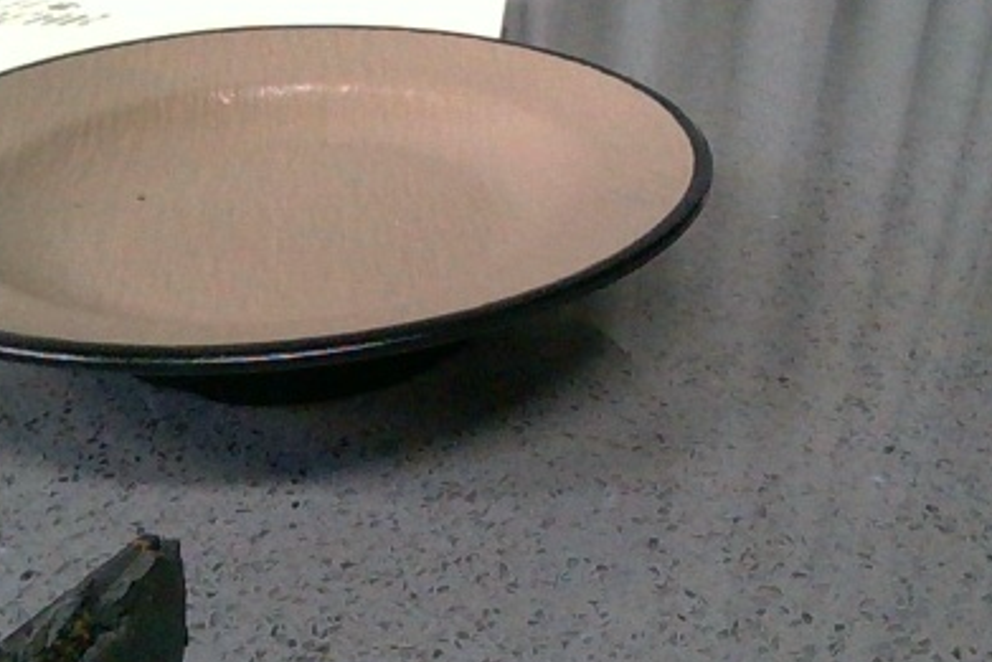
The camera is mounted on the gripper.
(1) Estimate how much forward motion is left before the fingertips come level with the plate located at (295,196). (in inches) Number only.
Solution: 8.5
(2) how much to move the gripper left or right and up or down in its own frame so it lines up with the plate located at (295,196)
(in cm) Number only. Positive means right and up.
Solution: [-6.9, -4.7]
